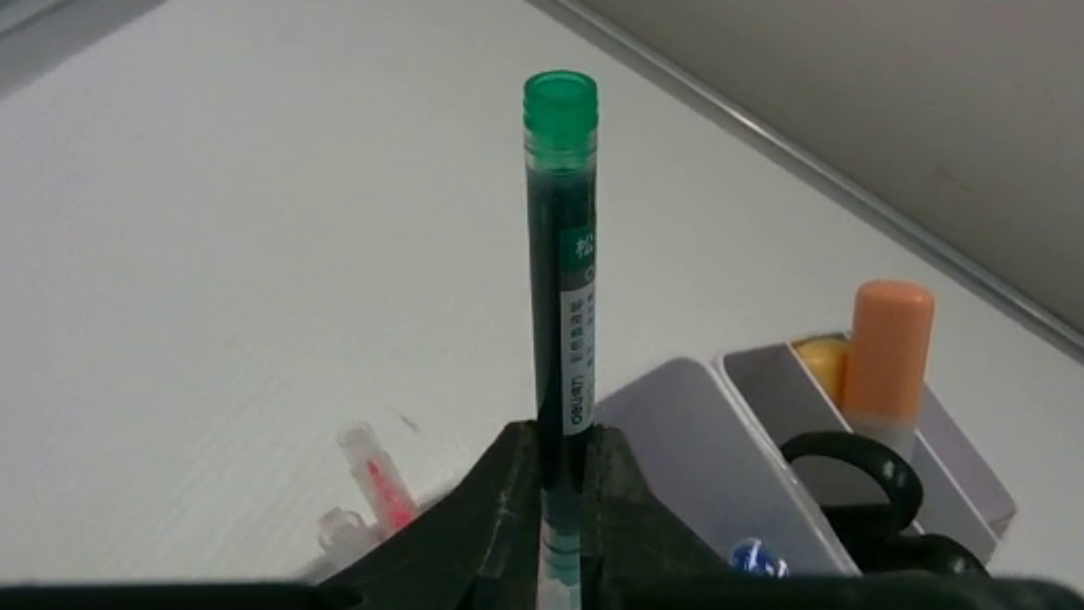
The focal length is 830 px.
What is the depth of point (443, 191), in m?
0.389
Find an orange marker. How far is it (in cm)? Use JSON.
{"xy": [895, 311], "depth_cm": 24.9}
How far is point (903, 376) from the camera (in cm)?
25.3
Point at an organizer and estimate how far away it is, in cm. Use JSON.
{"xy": [707, 427], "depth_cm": 21.9}
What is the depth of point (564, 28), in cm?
48.6
